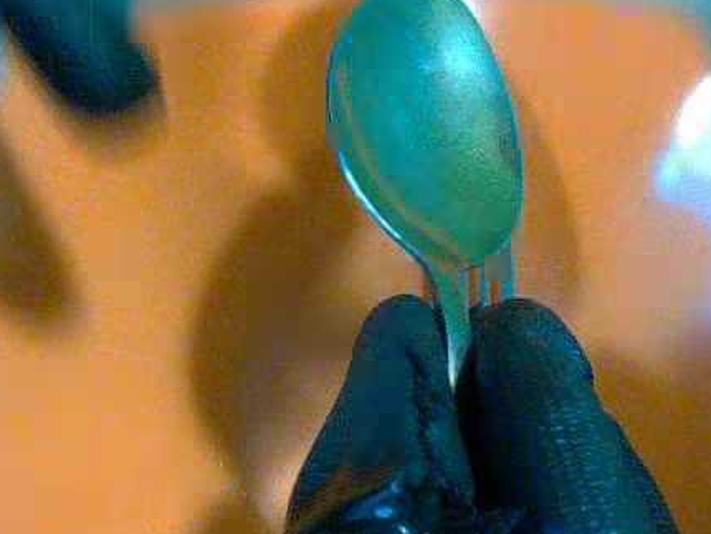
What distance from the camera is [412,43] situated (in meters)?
0.127

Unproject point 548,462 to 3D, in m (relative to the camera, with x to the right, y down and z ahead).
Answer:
(0.019, 0.019, 0.063)

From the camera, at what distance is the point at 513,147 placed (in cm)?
14.0

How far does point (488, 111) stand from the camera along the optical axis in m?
0.136

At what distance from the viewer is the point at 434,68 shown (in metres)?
0.130

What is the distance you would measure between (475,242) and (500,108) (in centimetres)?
3.3

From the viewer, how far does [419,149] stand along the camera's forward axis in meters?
0.128

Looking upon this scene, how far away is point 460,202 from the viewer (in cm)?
12.8

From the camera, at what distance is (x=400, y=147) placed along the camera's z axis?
12.7cm

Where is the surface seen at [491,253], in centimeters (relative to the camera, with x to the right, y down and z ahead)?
(2.6, -0.3, 12.8)

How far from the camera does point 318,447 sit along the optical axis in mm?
70

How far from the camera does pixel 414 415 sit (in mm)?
66

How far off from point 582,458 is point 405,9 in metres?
0.090

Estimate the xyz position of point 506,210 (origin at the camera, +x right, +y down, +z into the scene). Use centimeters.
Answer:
(3.0, -1.1, 13.2)
